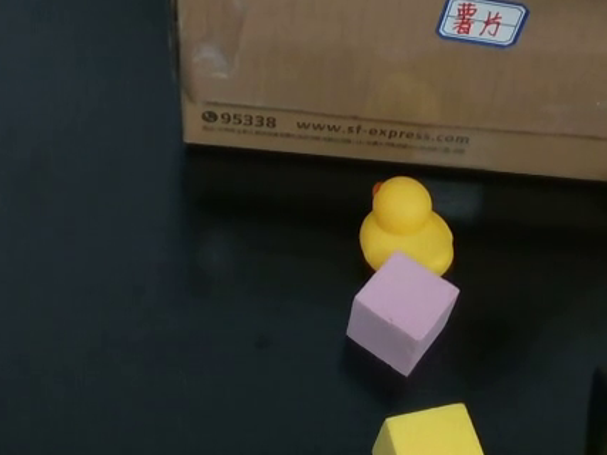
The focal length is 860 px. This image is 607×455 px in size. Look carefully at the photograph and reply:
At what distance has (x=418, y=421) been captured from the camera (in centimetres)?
36.3

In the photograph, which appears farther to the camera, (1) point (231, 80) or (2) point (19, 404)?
(1) point (231, 80)

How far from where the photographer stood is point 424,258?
436 millimetres

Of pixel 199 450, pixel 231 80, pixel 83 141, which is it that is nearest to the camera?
pixel 199 450

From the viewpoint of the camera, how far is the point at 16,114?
0.502 m

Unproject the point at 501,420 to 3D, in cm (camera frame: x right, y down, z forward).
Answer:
(9.3, 9.1, 40.7)

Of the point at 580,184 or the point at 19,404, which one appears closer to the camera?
the point at 19,404

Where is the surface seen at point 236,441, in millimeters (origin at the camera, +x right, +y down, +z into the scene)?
(-30, 97, 391)

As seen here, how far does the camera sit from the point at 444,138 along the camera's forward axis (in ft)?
1.559

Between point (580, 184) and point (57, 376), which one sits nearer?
point (57, 376)

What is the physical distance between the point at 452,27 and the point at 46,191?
0.763 ft

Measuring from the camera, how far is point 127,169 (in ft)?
1.586

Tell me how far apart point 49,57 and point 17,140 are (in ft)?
0.230

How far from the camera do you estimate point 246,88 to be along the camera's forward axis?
45.0cm

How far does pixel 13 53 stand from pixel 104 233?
155mm

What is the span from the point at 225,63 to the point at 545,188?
20.2cm

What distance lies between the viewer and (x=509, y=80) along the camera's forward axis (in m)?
0.434

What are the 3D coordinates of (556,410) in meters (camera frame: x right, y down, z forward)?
(0.121, 0.087, 0.413)

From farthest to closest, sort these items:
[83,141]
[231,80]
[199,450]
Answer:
[83,141] > [231,80] > [199,450]

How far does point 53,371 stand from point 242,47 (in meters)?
0.180

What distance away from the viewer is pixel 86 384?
40.3 centimetres

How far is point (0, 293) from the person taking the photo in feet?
1.407

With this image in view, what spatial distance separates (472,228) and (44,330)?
0.232 metres
